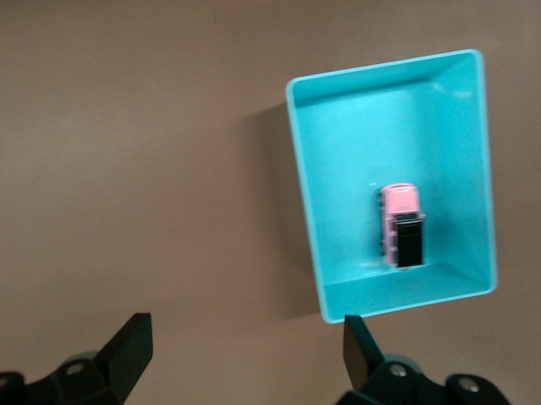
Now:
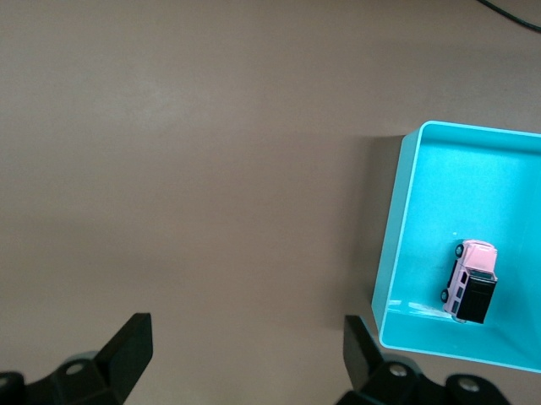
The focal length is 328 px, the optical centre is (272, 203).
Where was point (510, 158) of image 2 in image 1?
[399, 92]
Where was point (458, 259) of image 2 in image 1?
[382, 208]
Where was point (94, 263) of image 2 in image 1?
[12, 340]
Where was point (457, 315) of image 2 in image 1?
[399, 264]
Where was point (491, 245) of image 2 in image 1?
[409, 184]
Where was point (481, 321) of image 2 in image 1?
[421, 262]
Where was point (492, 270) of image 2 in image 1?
[417, 208]
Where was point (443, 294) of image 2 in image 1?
[380, 248]
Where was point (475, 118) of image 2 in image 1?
[352, 62]
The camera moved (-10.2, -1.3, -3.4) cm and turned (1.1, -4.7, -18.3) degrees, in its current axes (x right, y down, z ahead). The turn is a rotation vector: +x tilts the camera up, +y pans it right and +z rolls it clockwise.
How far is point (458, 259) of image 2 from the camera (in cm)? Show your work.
Match in image 1: (382, 208)
Lens distortion: small
Without the rotation = (382, 208) rotated by (-1.1, 4.7, 18.3) degrees = (404, 254)
Disparity in x = 404 - 458 = -54 px
Pixels from centre = 404 - 272 = 132 px
Depth = (focal length · move right - pixels from centre · move ahead) / disparity = (328 · (-10.2) - 132 · (-3.4)) / (-54) = (-3345.6 - (-448.8)) / (-54) = -2896.8 / (-54) = 53.6 cm
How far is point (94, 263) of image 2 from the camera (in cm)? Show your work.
Match in image 1: (12, 340)
Lens distortion: small
Without the rotation = (12, 340) rotated by (-1.1, 4.7, 18.3) degrees = (23, 259)
Disparity in x = 23 - 94 = -71 px
Pixels from centre = 23 - 272 = -249 px
Depth = (focal length · move right - pixels from centre · move ahead) / disparity = (328 · (-10.2) - (-249) · (-3.4)) / (-71) = (-3345.6 - 846.6) / (-71) = -4192.2 / (-71) = 59.0 cm
